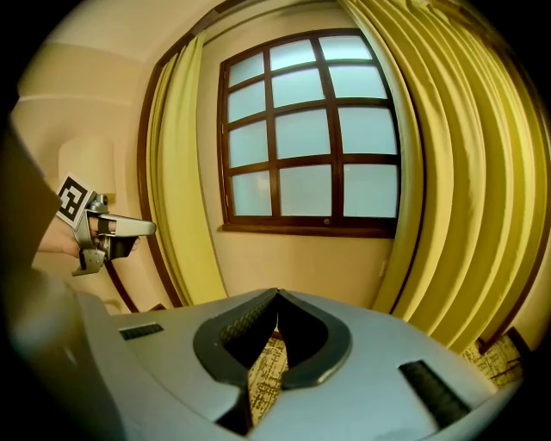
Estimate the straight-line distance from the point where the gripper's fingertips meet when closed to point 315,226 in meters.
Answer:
0.49

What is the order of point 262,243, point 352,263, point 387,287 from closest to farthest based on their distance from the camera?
point 387,287 < point 352,263 < point 262,243

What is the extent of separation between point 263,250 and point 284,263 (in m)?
0.13

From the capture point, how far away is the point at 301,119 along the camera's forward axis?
0.48m

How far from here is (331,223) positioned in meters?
0.54

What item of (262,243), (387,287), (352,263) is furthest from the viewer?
(262,243)

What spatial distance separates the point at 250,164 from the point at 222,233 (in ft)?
1.42

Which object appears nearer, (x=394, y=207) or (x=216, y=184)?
(x=394, y=207)

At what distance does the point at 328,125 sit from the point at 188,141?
67.8cm

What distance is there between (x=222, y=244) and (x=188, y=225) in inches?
9.72

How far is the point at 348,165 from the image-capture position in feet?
1.55

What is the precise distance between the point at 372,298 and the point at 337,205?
0.53 m

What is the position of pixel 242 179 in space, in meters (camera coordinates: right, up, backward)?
(-0.181, 0.221, -0.649)

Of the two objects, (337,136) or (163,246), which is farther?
(163,246)

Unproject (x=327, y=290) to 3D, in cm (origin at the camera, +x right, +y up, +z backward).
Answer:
(26.2, -35.7, -60.5)

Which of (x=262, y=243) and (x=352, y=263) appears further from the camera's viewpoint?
(x=262, y=243)

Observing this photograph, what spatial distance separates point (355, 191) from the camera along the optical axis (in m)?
0.49

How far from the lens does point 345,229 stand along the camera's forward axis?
20.17 inches

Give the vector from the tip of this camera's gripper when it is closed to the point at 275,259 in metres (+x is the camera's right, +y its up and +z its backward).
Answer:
(0.001, -0.145, -0.558)

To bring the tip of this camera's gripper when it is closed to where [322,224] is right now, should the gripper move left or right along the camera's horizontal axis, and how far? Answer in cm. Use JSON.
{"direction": "right", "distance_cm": 20.6}

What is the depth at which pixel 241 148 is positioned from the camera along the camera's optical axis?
24.09 inches

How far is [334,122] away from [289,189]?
1.152 feet

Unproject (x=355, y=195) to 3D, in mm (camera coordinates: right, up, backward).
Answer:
(326, 109, -490)

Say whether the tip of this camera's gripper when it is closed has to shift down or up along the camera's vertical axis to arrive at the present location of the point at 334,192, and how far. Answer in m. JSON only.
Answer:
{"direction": "up", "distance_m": 0.176}

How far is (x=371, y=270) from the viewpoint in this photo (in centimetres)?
50.8

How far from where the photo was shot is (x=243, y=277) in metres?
0.78

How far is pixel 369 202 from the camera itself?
1.557 feet
